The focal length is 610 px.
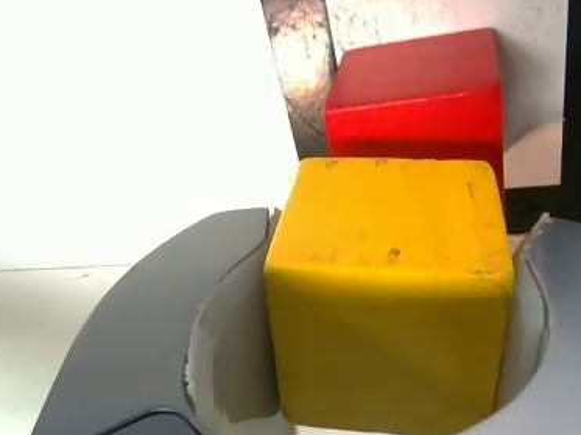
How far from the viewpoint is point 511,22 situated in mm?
165

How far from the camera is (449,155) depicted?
14.5 centimetres

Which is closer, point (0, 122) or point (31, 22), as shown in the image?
point (31, 22)

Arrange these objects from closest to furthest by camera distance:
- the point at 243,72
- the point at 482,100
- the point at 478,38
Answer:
the point at 482,100
the point at 478,38
the point at 243,72

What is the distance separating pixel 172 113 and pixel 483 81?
0.339 feet

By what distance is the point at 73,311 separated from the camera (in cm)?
27.0

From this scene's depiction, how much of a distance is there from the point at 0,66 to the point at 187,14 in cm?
7.1

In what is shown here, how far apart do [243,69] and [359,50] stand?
3.6 cm

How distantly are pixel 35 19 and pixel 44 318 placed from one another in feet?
0.463

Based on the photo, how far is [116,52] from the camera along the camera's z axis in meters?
0.194

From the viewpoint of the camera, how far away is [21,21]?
195mm

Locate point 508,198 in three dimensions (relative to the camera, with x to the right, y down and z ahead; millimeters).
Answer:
(69, -6, 194)

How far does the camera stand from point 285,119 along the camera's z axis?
0.639 ft

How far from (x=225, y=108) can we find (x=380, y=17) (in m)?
0.056

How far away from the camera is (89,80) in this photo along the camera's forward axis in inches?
7.94

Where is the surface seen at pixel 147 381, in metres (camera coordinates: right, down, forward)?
(-0.019, 0.021, 0.077)

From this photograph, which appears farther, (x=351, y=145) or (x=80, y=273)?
(x=80, y=273)

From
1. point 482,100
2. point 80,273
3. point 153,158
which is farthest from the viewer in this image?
point 80,273

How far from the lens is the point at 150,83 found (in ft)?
0.649

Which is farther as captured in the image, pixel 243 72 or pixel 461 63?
pixel 243 72

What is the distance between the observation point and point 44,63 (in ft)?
0.662

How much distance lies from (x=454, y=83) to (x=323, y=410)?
0.080m

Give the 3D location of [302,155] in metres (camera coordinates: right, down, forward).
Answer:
(0.004, -0.020, 0.201)
